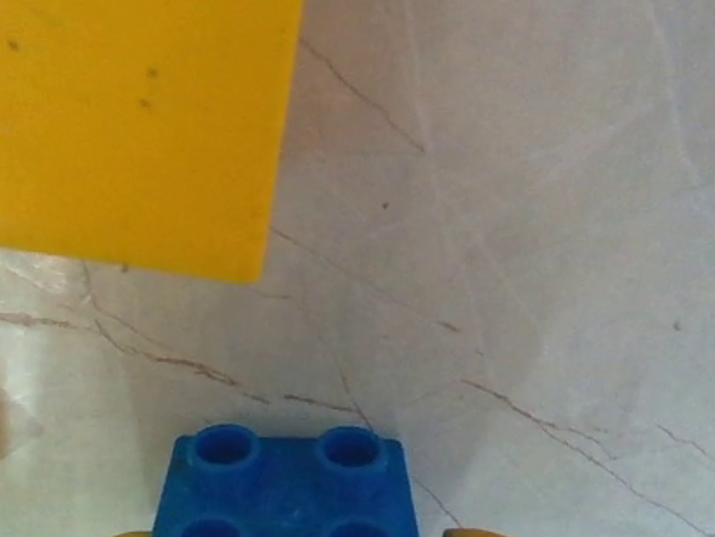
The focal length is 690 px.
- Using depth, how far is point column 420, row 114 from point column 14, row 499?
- 8.0 cm
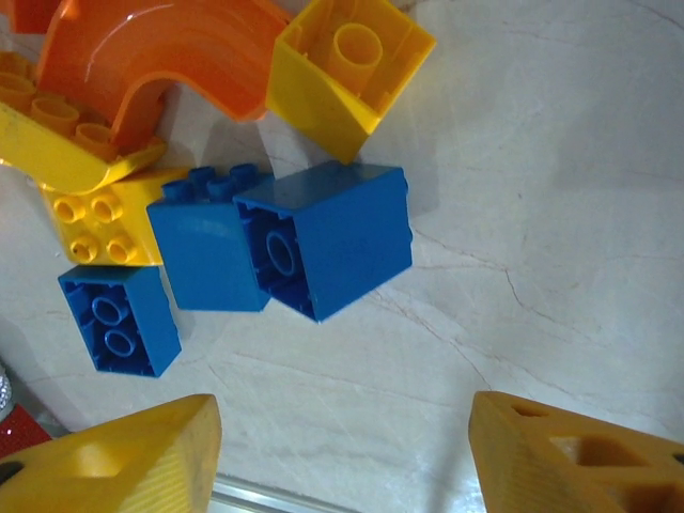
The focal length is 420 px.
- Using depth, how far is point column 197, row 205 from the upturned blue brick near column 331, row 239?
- 4.3 cm
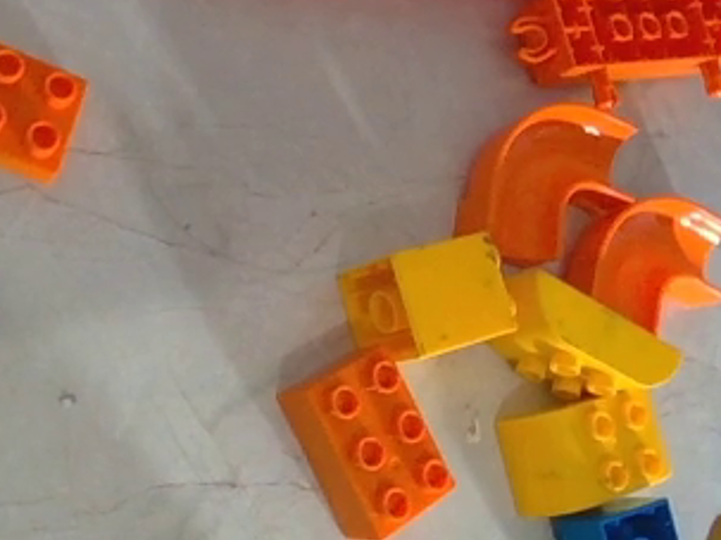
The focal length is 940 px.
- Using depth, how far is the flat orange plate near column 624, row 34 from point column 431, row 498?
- 19.6 cm
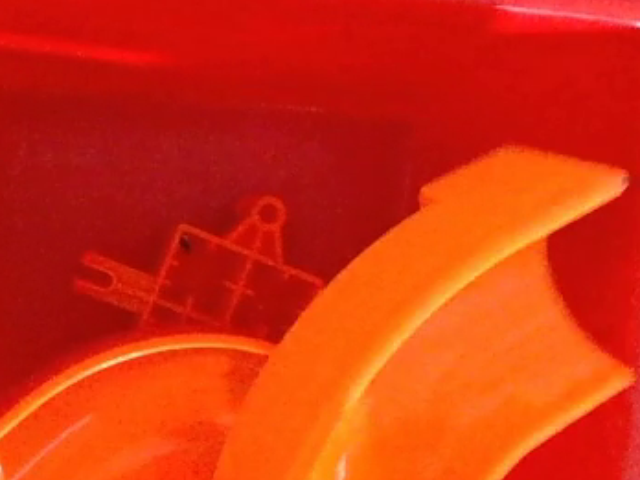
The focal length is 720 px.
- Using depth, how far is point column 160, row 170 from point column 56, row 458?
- 6.6 cm
